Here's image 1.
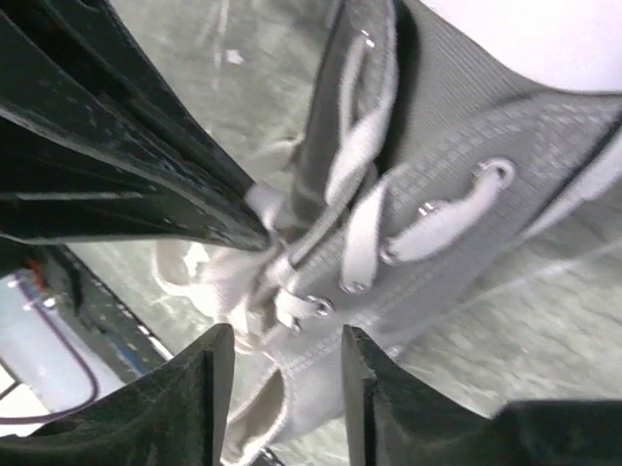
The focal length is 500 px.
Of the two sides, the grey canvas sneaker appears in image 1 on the right.
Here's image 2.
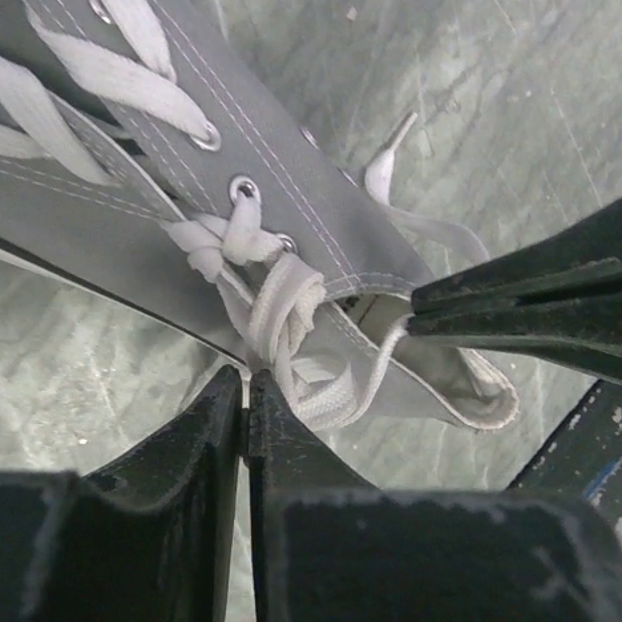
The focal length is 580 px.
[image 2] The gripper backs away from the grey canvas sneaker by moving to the right.
